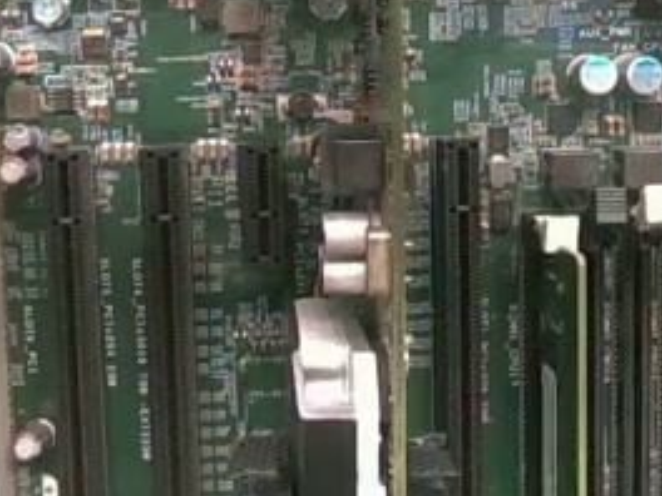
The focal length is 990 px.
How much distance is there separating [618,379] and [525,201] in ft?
0.144

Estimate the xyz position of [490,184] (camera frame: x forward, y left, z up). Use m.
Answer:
(0.213, -0.034, 0.014)

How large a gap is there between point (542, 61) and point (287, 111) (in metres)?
0.056

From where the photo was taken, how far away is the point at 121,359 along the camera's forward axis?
0.214 metres

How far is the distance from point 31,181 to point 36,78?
22 mm

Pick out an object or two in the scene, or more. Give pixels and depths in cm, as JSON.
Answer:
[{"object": "gpu", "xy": [339, 472], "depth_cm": 13.3}, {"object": "board", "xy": [214, 68], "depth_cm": 20.6}, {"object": "memory sticks", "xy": [565, 372], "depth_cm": 20.7}]

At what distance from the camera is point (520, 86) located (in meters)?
0.210

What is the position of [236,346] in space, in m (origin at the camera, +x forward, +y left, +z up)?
(0.215, 0.020, -0.021)

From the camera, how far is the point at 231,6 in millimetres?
204

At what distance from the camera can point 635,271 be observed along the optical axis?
215 millimetres

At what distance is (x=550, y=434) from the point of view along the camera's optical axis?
0.710ft

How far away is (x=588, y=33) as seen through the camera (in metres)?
0.209

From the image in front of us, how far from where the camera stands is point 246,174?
0.207 m

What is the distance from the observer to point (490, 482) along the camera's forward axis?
8.75 inches

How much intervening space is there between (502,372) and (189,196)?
7.8 cm
